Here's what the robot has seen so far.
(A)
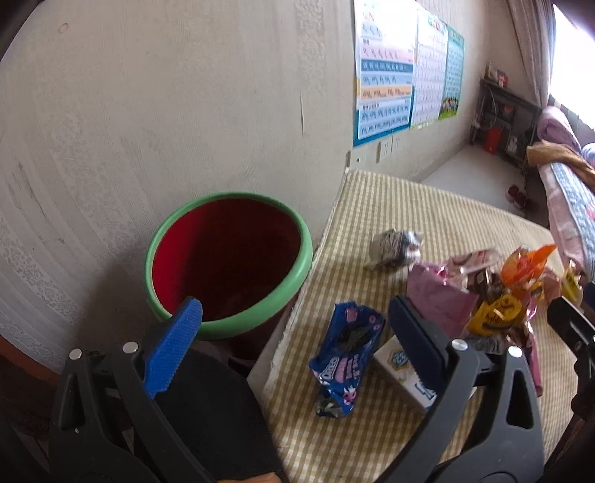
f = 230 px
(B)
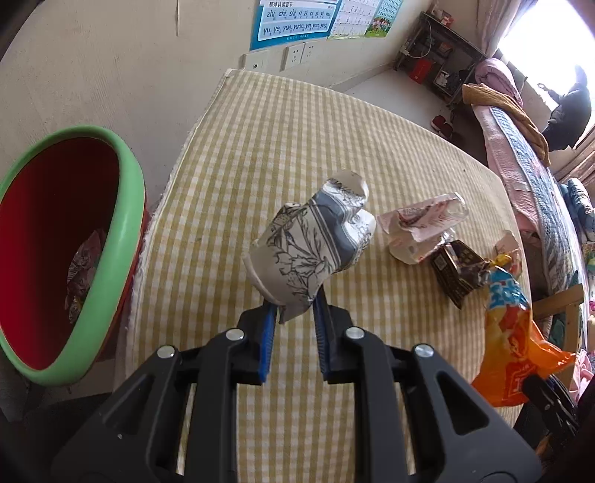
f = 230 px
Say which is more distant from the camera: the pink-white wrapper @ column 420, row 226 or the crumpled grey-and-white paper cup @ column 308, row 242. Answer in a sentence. Of the pink-white wrapper @ column 420, row 226 and the crumpled grey-and-white paper cup @ column 308, row 242, the more remote from the camera is the pink-white wrapper.
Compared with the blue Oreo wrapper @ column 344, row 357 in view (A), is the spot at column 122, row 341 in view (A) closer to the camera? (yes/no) No.
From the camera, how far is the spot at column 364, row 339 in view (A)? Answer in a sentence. The distance from the camera to the spot at column 364, row 339 in view (A) is 197 mm.
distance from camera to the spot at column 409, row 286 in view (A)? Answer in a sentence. As far as I can tell, the spot at column 409, row 286 in view (A) is 204 mm from the camera.
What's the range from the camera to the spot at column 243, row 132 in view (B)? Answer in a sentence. The spot at column 243, row 132 in view (B) sits 205 mm from the camera.
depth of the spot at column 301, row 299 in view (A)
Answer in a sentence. Seen from the camera, the spot at column 301, row 299 in view (A) lies at a depth of 261 mm.
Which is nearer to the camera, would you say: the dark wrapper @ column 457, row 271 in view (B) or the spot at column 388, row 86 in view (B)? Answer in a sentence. When the dark wrapper @ column 457, row 271 in view (B) and the spot at column 388, row 86 in view (B) are compared by distance to the camera, the closer is the dark wrapper @ column 457, row 271 in view (B).
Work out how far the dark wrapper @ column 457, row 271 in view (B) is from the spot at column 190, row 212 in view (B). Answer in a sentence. The Euclidean distance from the dark wrapper @ column 457, row 271 in view (B) to the spot at column 190, row 212 in view (B) measures 226 mm.
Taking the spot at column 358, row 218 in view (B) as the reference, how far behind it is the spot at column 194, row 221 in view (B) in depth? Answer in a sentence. The spot at column 194, row 221 in view (B) is more remote from the camera than the spot at column 358, row 218 in view (B) by 48 mm.
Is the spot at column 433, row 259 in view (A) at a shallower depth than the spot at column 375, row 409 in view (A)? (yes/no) No.
